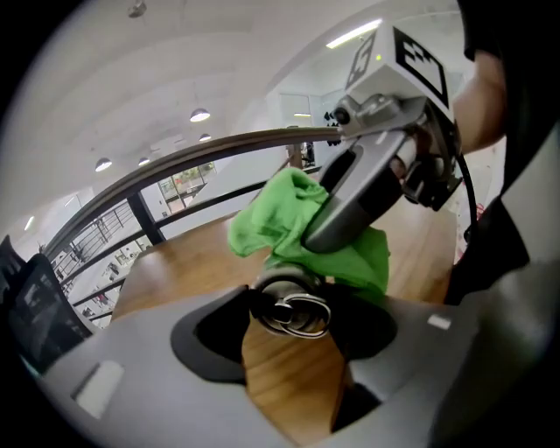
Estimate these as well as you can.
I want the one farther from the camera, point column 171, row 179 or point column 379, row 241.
point column 171, row 179
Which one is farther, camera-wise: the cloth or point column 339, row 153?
point column 339, row 153
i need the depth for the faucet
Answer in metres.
No faucet in view.
